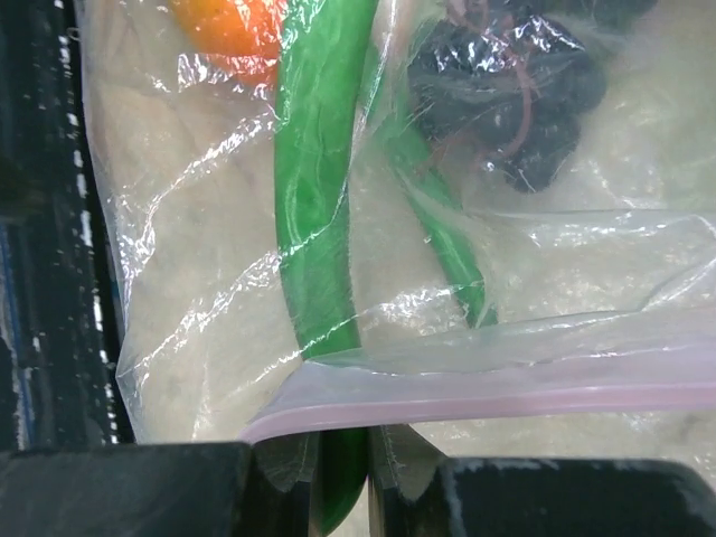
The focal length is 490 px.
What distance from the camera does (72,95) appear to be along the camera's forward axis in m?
0.252

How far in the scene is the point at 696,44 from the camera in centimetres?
17.3

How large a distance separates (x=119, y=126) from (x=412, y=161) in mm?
155

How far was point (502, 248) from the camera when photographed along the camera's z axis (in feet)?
0.642

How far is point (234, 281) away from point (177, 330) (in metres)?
0.044

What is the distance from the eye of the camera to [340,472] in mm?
110

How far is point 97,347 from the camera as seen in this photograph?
0.855ft

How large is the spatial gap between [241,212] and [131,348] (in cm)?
10.0

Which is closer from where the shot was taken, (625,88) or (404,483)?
(404,483)

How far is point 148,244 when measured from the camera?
249mm

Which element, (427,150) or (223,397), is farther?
(223,397)

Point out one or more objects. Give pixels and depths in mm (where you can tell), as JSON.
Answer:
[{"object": "green pod", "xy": [319, 223], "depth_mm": 131}, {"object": "strip", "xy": [544, 397]}]

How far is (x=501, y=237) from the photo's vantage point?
7.73 inches

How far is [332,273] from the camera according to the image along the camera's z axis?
5.25 inches

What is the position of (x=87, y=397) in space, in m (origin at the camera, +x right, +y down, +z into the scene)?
(-0.150, 0.072, 0.265)

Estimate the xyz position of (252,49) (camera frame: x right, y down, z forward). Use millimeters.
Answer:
(-44, -91, 202)

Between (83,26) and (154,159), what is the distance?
0.266ft
